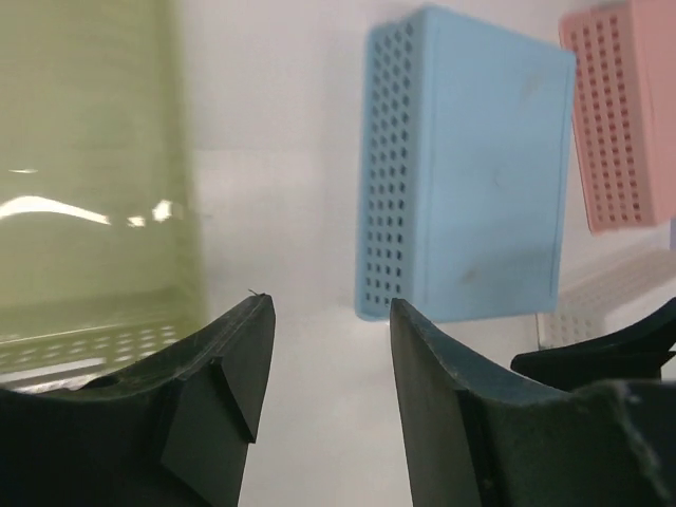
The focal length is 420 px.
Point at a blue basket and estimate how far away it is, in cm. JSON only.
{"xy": [468, 106], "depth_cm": 35.2}
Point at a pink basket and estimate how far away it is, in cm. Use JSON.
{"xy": [623, 42], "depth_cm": 47.2}
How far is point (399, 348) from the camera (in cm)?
11.9
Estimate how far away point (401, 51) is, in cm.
35.5
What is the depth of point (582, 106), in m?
0.531
